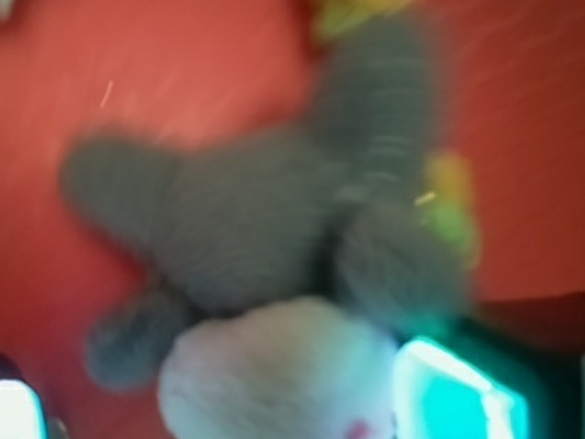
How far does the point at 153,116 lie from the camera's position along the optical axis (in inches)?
3.47

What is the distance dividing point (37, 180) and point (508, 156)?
103 mm

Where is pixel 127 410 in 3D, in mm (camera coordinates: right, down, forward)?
(-32, 38, 87)

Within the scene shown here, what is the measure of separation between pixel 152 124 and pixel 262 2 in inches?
1.36

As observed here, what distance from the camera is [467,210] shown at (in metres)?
0.11

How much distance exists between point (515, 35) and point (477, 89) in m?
0.02

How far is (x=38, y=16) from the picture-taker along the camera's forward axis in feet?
0.27

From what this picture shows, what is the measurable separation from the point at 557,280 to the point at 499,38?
0.06 m

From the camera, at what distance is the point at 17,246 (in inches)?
3.15

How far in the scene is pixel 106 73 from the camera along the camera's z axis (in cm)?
8.5

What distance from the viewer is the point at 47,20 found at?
8.1 centimetres

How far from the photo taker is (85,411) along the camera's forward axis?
8.4 centimetres

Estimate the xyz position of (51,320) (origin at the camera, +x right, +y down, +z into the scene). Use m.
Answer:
(-0.045, 0.019, 0.082)

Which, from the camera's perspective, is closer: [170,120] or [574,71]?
[170,120]

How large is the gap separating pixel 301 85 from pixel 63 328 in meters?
0.07

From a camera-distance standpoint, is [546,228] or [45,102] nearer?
[45,102]

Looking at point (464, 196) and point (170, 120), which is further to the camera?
point (464, 196)

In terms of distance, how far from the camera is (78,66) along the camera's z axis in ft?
0.27

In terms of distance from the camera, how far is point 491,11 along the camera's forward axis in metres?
0.11

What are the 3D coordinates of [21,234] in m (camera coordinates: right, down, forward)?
(-0.050, 0.003, 0.080)

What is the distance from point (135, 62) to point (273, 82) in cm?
2.8
